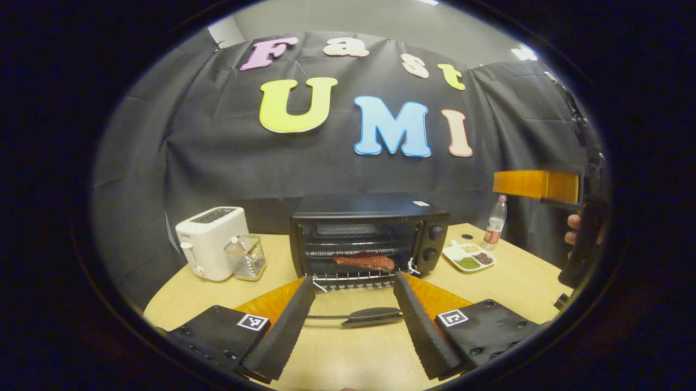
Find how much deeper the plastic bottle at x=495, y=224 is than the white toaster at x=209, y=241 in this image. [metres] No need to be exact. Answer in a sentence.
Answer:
Along the optical axis, the plastic bottle at x=495, y=224 is offset behind the white toaster at x=209, y=241 by 0.15 m.
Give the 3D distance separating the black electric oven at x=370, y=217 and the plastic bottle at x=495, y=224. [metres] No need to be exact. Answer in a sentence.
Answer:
As the crow flies, the black electric oven at x=370, y=217 to the plastic bottle at x=495, y=224 is 0.50 m.
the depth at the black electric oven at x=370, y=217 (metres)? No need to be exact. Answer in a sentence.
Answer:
From where the picture was taken, the black electric oven at x=370, y=217 is about 0.33 m away.
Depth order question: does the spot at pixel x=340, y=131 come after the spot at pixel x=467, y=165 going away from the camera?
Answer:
no
